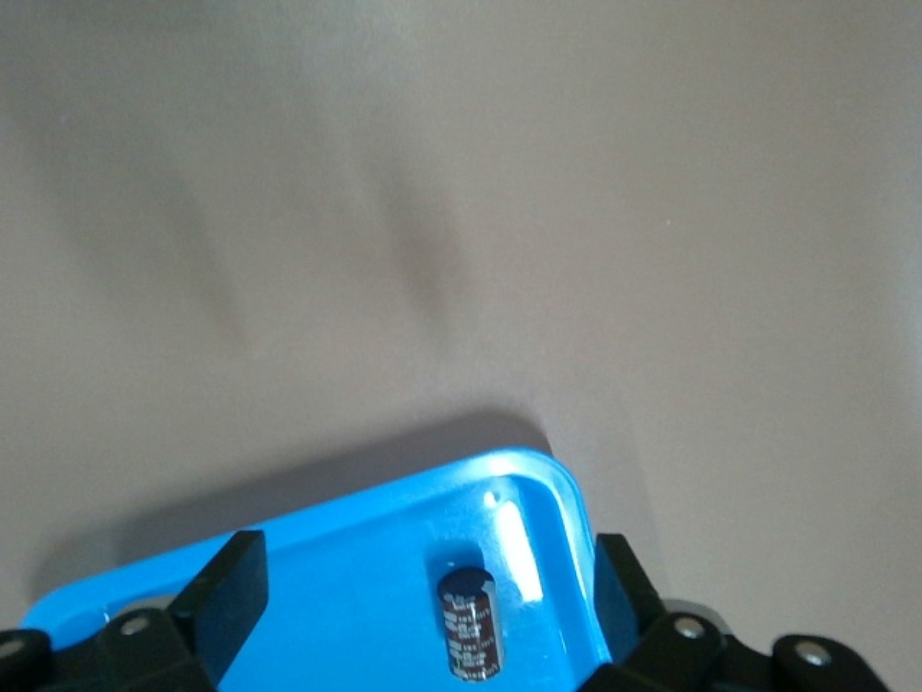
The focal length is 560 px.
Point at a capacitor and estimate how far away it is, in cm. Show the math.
Location: (468, 590)
Edge pixels: (445, 627), (498, 621)
Size in the image = sqrt((498 - 445)**2 + (627 - 621)**2) = 53 px
True size ~ 2.6 cm
Depth = focal length * true size / size in the image = 560 * 2.6 / 53 = 27.5 cm
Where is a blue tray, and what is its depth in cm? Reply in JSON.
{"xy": [360, 561], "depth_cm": 28.5}
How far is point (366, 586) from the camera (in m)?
0.29
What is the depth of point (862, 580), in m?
0.34
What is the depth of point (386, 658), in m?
0.30
